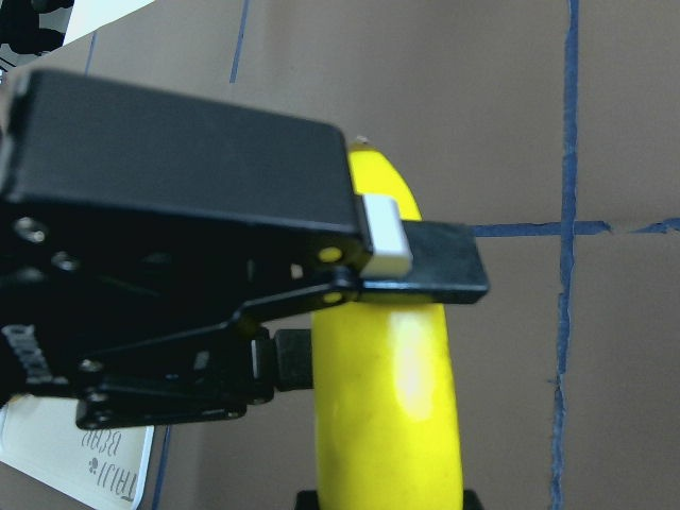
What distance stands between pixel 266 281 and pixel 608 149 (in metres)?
0.335

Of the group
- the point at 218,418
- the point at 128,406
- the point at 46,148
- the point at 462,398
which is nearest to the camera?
the point at 46,148

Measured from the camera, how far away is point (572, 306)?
1.129 ft

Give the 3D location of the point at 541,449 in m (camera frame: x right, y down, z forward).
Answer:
(0.136, 0.134, 0.334)

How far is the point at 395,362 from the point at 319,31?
1.678ft

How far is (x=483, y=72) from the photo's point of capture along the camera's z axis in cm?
42.4

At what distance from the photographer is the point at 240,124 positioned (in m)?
0.098

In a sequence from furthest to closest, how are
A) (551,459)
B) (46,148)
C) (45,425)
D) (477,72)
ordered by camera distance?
1. (45,425)
2. (477,72)
3. (551,459)
4. (46,148)

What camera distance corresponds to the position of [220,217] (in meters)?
0.088

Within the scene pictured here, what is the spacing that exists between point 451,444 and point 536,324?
0.259m

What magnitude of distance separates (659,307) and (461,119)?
0.212 m

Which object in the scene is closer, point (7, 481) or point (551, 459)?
point (551, 459)

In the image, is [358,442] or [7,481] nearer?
[358,442]

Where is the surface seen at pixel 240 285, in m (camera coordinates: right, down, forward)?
(-0.021, 0.007, 0.105)

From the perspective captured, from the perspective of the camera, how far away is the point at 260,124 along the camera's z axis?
9.9 centimetres

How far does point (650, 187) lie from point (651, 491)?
7.64 inches

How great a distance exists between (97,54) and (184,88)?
0.298 metres

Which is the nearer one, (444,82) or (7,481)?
(444,82)

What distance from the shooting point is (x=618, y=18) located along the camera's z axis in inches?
14.57

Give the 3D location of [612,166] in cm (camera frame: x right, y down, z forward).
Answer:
(19.3, -6.2, 35.0)

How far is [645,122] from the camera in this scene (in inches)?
13.55

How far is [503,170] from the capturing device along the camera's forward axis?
0.394 m

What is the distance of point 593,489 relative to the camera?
31.2cm
